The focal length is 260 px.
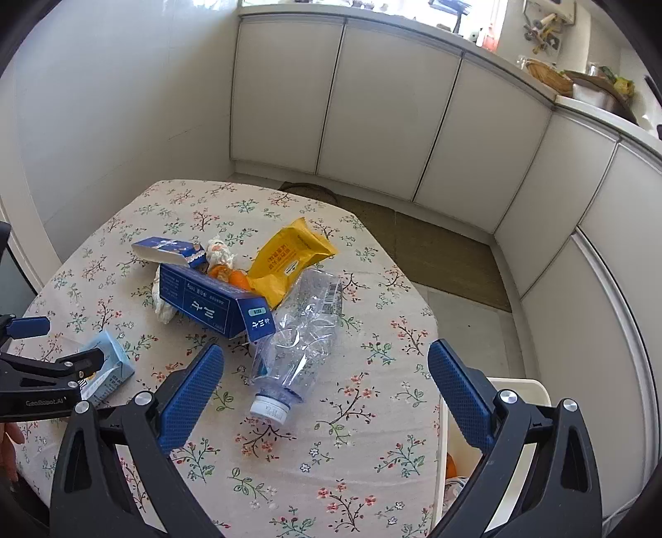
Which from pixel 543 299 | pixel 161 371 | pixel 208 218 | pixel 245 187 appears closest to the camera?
pixel 161 371

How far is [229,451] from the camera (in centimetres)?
18.1

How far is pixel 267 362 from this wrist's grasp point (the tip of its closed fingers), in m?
0.114

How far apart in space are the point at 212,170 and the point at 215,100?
0.293 metres

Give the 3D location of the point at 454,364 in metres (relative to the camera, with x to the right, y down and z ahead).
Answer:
(0.048, 0.034, 0.083)

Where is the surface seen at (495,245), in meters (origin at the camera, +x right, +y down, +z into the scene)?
(0.764, -0.128, 0.967)

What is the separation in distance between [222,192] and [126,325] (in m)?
0.298

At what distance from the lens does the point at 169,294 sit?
0.757 ft

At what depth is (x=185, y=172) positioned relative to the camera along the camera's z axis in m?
0.745

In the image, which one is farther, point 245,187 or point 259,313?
point 245,187

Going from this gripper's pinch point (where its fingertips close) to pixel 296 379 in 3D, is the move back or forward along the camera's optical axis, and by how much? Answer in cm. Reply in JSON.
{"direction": "forward", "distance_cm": 7.6}

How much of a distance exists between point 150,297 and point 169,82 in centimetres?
64.8

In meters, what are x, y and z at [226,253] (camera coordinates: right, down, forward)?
(-0.130, -0.027, 0.318)

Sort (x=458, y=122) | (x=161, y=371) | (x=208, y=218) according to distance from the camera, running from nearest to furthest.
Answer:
1. (x=161, y=371)
2. (x=208, y=218)
3. (x=458, y=122)

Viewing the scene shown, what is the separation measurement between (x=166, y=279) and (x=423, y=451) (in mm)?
321

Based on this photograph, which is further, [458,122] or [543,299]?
[458,122]

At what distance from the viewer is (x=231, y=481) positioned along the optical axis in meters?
0.161

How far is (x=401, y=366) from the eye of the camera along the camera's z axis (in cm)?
27.4

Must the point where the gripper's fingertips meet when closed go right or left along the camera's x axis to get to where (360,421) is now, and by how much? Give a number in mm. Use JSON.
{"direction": "right", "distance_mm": 33}

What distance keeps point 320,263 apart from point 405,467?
0.288 m

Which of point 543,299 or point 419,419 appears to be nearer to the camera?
point 419,419

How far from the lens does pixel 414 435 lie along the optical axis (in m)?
0.213

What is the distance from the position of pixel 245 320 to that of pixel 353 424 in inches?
5.75

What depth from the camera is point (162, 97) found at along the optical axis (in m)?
0.477

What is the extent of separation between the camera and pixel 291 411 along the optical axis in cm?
22.2

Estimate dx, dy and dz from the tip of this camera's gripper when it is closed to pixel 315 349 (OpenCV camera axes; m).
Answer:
(-0.012, 0.037, 0.113)

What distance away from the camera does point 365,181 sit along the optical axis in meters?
0.952
